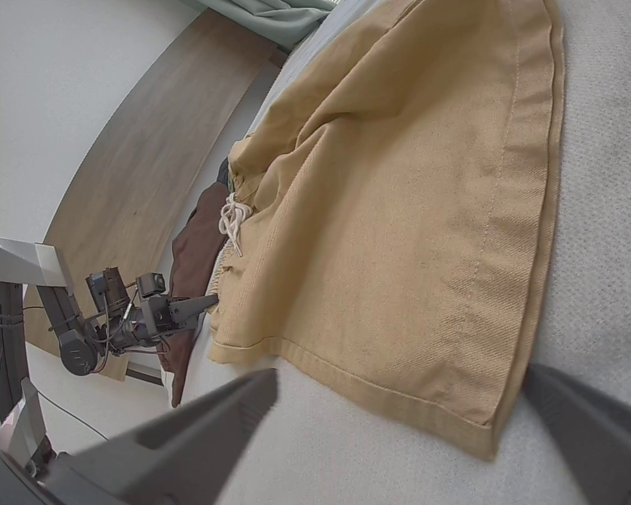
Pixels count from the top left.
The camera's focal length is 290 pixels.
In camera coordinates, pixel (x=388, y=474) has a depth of 9.4 centimeters.
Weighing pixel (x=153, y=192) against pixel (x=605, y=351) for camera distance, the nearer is pixel (x=605, y=351).
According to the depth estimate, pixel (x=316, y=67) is 21.0 centimeters from the camera.
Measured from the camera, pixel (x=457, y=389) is 8.2 centimeters away.
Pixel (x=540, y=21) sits 8.1 centimeters from the camera.
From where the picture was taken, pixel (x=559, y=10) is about 7.5 centimeters away.
